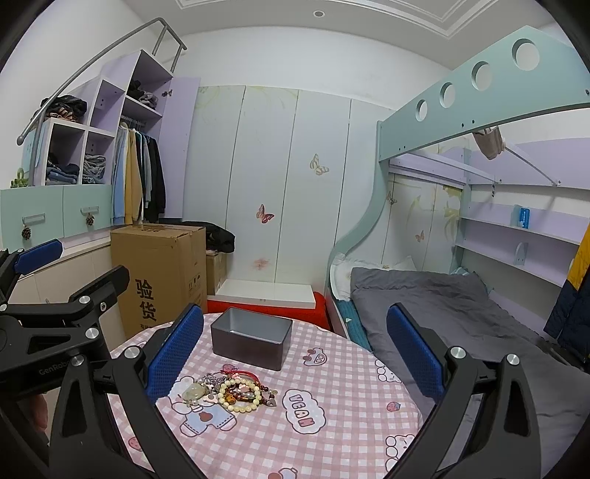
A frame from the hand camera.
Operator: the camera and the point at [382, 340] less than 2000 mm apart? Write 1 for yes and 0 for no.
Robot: 1
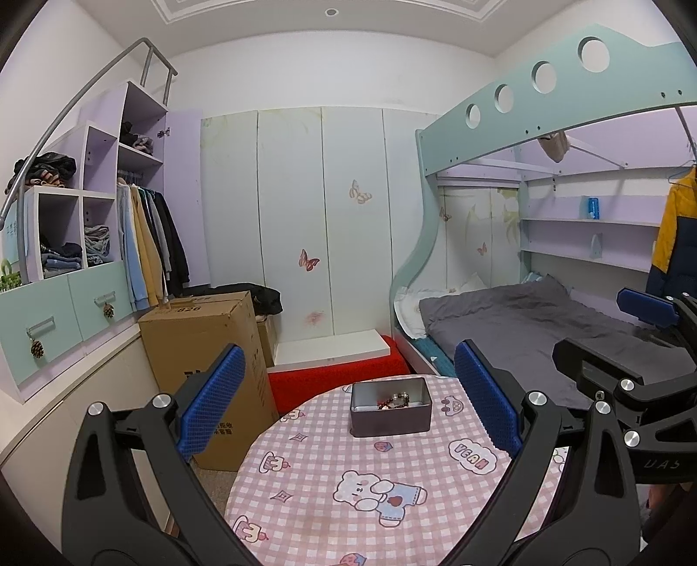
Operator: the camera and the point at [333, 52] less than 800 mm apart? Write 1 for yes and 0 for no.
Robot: 0
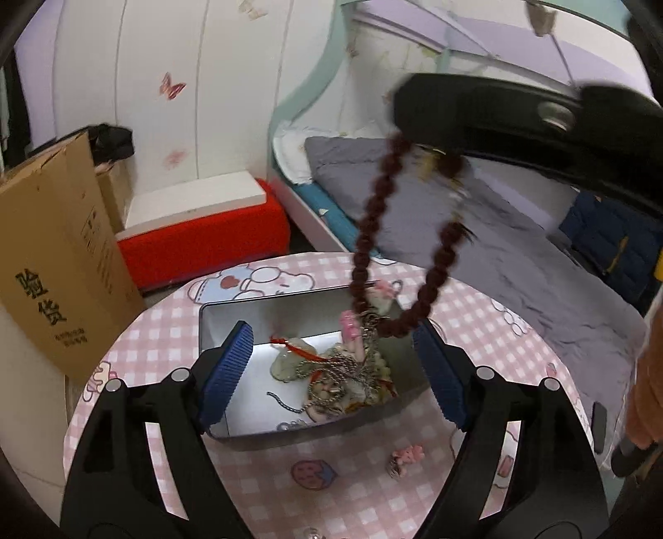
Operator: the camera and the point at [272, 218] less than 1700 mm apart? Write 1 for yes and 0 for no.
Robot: 1
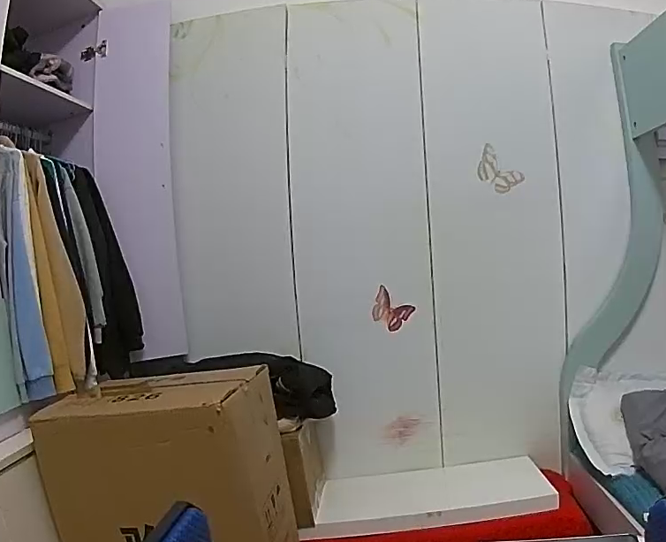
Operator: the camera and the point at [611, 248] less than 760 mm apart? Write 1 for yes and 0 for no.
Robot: 0
